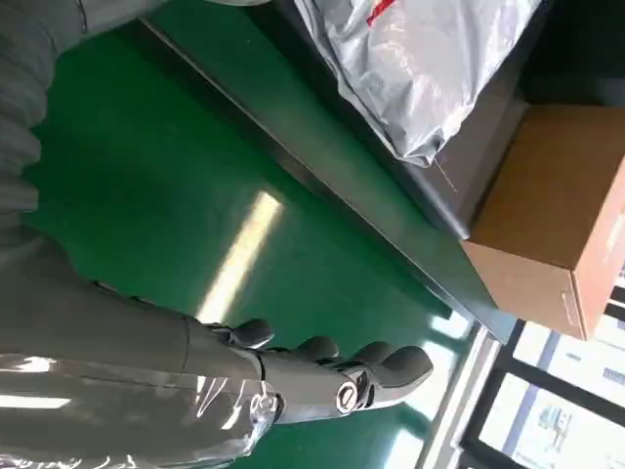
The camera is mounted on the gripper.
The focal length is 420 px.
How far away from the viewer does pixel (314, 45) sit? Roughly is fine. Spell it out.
Two hundred forty-five millimetres.

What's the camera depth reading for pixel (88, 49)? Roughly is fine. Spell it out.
Two hundred fifty-one millimetres.

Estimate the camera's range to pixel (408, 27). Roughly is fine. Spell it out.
Two hundred twenty-four millimetres.

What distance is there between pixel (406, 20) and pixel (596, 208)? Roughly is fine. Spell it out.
Three hundred eleven millimetres.

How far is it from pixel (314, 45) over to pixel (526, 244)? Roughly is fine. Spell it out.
Three hundred fourteen millimetres.

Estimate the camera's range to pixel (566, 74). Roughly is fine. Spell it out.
Four hundred ten millimetres.

